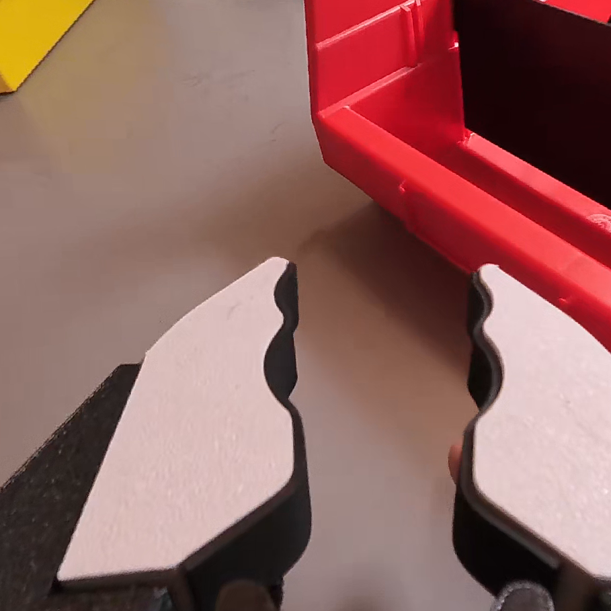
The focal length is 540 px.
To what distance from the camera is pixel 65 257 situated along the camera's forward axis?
30.2cm

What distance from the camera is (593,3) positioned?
0.27m

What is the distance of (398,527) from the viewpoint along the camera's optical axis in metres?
0.17

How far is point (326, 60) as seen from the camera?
220mm

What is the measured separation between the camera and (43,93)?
436 mm

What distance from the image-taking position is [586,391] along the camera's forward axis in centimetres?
8.3

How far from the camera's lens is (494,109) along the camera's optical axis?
0.802 ft

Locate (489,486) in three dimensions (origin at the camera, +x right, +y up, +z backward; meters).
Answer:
(0.025, -0.024, -0.070)

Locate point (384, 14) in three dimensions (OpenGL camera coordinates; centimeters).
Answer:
(3.5, 12.1, -22.1)

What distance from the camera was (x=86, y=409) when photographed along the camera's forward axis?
0.293ft

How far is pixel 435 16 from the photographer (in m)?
0.23
